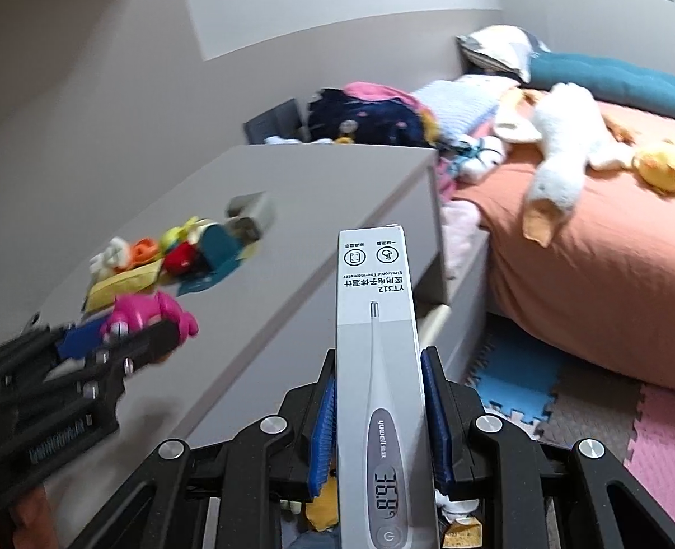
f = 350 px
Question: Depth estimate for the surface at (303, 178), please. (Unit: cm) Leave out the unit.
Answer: 47.9

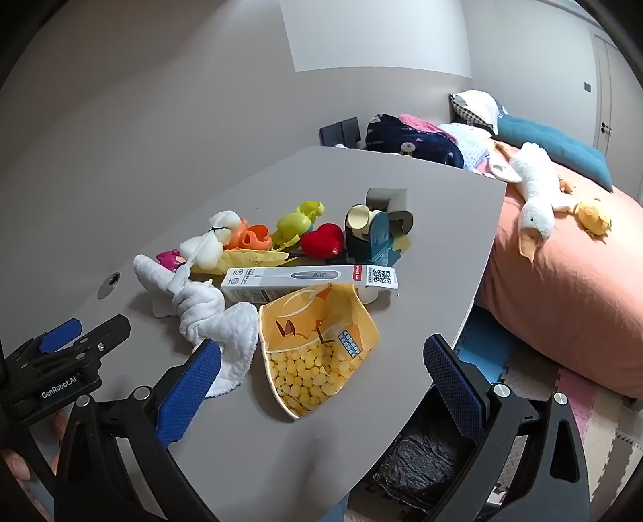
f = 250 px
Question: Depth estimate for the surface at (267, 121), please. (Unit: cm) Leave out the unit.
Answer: 48.7

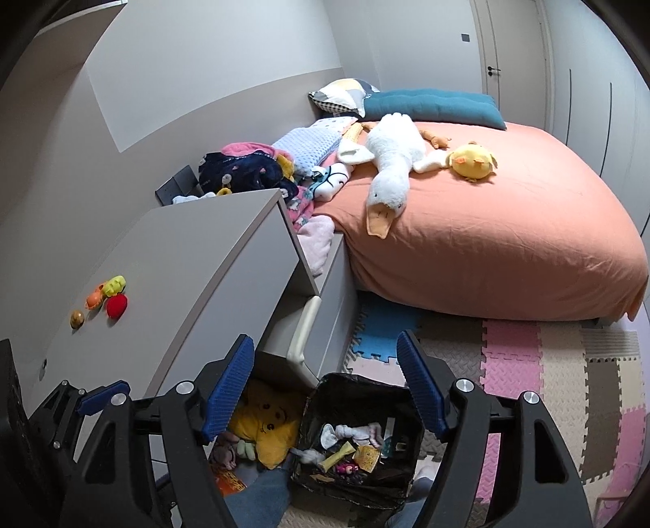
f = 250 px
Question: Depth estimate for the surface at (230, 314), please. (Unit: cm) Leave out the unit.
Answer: 35.4

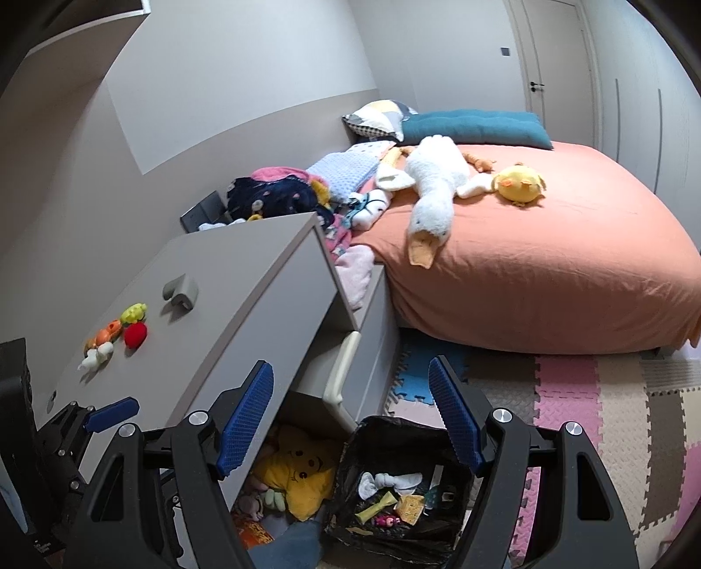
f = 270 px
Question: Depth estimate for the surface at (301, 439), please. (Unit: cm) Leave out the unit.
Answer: 78.0

